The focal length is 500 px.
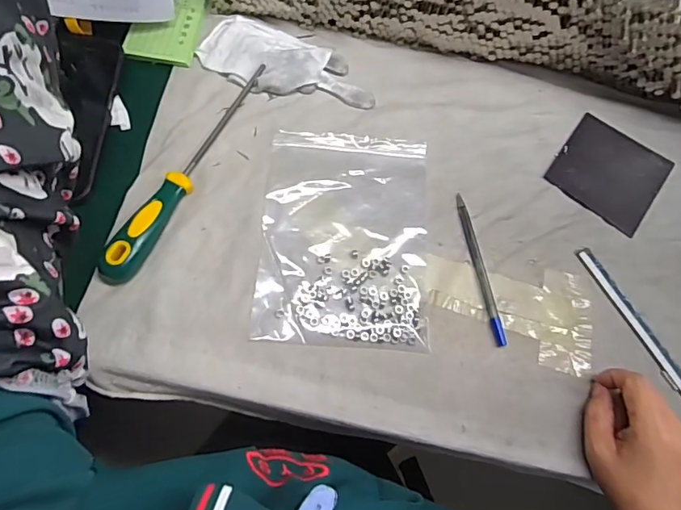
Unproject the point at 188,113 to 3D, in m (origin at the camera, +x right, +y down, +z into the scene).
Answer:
(-0.148, -0.139, 0.470)

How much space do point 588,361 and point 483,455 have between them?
0.125 m

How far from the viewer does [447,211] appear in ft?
1.525

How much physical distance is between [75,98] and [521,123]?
60.9 cm

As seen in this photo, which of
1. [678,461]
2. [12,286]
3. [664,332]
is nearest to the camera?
[12,286]

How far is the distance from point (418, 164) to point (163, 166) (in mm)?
241

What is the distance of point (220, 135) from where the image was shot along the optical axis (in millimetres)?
466

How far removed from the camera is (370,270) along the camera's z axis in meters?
0.438

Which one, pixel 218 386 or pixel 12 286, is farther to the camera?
pixel 218 386

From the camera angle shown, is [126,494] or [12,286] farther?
[126,494]

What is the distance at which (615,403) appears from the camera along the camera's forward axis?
1.306 feet

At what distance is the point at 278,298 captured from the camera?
0.421 meters

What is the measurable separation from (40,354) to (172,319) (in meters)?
0.253

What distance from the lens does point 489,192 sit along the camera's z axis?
0.475m

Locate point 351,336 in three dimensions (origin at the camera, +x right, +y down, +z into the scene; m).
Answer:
(0.008, 0.067, 0.417)

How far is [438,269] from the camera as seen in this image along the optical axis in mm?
447

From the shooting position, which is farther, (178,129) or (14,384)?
(178,129)

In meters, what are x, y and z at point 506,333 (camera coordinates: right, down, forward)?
(0.142, 0.066, 0.433)

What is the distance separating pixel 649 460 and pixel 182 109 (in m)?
0.480

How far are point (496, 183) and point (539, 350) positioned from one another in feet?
0.520

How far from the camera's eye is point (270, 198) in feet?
1.480

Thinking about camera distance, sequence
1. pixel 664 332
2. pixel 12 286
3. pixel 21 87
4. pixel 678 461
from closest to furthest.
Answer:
pixel 12 286, pixel 21 87, pixel 678 461, pixel 664 332

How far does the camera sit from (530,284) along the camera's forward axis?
0.451m
